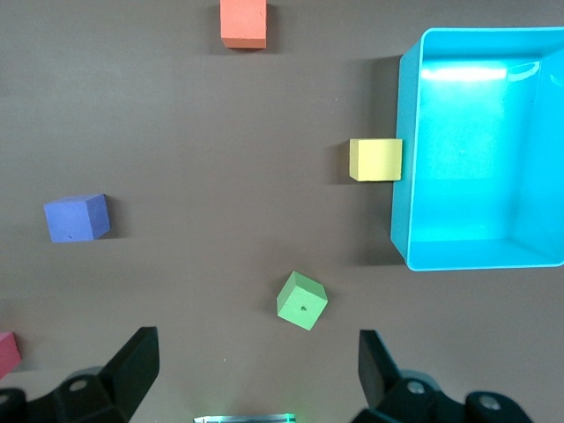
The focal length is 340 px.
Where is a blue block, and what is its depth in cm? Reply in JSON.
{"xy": [77, 219], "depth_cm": 49.7}
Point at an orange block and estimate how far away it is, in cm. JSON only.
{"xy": [243, 17], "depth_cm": 44.3}
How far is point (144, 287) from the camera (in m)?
0.590
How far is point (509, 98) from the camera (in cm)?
53.4
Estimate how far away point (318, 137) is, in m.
0.541
